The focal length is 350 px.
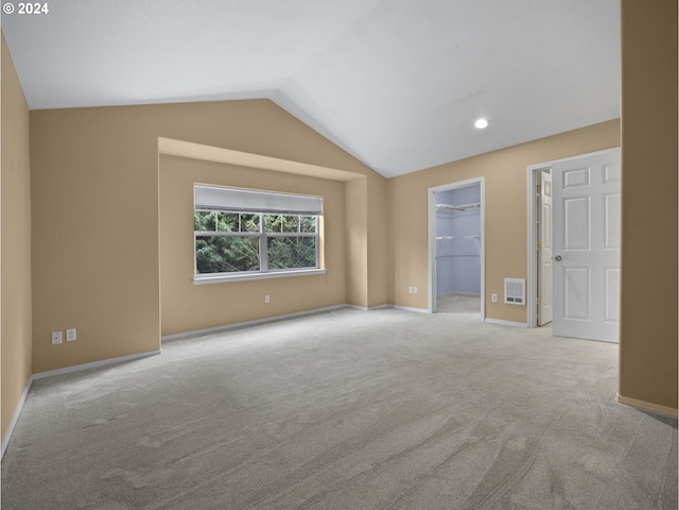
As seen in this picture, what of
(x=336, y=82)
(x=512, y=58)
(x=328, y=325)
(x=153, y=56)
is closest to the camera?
(x=153, y=56)

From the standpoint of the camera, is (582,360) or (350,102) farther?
(350,102)

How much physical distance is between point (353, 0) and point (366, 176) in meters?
3.32

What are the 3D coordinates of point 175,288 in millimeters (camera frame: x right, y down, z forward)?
(-2101, 428, 4492)

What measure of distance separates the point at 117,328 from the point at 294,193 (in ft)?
10.4

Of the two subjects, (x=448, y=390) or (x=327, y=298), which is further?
(x=327, y=298)

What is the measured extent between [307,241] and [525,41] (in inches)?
159

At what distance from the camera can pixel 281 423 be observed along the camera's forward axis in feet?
7.15

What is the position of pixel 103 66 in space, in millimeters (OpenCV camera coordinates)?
(-1816, -1449, 2697)

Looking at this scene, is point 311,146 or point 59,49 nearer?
point 59,49

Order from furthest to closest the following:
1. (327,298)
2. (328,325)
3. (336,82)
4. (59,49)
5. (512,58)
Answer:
(327,298) → (328,325) → (336,82) → (512,58) → (59,49)

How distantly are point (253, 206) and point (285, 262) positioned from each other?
1.09 meters

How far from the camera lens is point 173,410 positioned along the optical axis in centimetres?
239

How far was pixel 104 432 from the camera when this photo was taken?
211 cm

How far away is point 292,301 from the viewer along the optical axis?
5.66 m

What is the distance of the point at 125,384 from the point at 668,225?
4.11 metres

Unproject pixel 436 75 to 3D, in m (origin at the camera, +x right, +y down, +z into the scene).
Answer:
(1.06, -1.95, 3.83)

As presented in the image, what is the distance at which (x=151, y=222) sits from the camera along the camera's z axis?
12.1 ft

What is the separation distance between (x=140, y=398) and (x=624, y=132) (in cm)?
390

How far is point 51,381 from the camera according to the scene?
9.78 feet

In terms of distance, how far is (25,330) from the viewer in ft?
9.20

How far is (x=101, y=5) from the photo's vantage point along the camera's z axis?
2078 mm

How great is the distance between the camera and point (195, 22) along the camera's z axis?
8.29 feet
